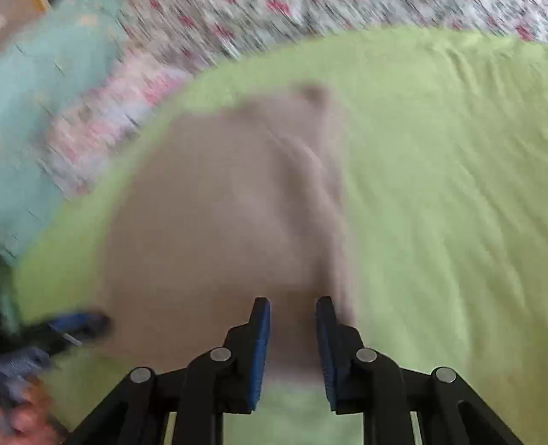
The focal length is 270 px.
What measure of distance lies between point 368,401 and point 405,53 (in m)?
0.413

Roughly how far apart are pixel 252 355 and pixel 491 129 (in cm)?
28.0

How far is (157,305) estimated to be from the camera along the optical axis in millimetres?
159

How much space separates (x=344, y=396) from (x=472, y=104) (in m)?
0.311

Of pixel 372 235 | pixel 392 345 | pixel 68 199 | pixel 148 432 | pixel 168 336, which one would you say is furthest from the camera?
pixel 68 199

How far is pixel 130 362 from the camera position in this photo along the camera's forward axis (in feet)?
0.508

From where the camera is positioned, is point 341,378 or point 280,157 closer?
point 341,378

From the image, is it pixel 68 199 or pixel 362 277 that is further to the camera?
pixel 68 199

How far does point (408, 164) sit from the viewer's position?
196 mm

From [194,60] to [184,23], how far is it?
109mm

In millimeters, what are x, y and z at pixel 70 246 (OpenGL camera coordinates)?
(-354, -34, -358)

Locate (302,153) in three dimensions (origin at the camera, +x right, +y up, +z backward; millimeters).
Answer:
(18, 46, -169)

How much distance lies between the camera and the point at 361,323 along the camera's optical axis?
0.136m

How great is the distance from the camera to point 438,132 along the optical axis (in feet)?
0.680

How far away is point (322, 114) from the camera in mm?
197

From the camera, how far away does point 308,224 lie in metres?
0.143

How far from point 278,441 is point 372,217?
0.156 metres

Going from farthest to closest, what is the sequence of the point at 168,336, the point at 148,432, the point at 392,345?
the point at 168,336
the point at 392,345
the point at 148,432

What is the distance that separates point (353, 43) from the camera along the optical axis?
1.147ft

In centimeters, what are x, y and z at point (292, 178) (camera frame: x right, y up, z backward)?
(1.1, 2.7, -16.2)

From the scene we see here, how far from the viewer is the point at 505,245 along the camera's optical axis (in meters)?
0.121

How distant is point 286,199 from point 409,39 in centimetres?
38.4

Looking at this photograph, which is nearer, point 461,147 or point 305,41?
point 461,147
